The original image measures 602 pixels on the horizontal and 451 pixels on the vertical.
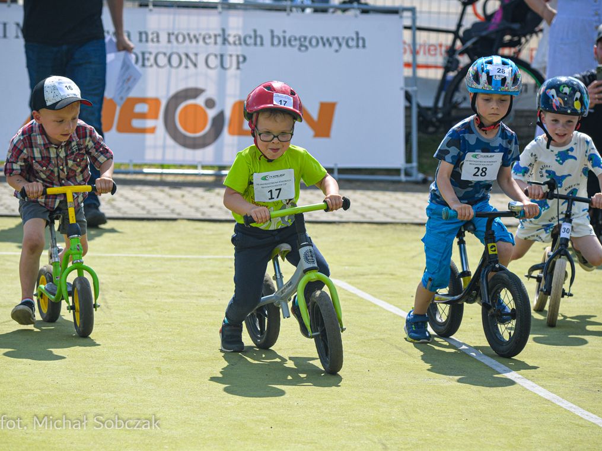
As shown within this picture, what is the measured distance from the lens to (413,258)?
1828 cm

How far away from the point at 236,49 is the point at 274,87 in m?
15.2

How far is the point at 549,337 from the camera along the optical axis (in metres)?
12.8

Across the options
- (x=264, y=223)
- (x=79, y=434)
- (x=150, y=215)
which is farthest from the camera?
(x=150, y=215)

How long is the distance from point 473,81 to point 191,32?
14.3 m

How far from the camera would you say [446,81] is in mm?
30501

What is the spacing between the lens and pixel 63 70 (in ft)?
64.7

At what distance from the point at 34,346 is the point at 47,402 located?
232cm

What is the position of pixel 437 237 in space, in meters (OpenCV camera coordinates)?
(0.86, 0.07, 12.23)

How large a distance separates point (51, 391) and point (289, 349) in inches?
100

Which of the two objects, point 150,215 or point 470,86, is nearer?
point 470,86

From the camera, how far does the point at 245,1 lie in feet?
88.1

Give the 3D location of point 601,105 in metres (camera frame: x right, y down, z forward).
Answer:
(3.00, -1.20, 19.45)

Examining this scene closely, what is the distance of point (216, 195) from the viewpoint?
24.5m

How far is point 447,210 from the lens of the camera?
1146 centimetres

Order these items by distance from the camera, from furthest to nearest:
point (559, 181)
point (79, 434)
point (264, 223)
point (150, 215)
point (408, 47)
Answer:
point (408, 47), point (150, 215), point (559, 181), point (264, 223), point (79, 434)

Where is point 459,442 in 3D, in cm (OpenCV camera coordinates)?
(68, 93, 833)

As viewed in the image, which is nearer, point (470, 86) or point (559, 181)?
point (470, 86)

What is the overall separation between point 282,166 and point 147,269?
5359 millimetres

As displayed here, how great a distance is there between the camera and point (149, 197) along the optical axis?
945 inches

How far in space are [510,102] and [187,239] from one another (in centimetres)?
786

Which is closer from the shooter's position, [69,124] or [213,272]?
[69,124]

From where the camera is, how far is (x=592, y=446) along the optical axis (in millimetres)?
8337
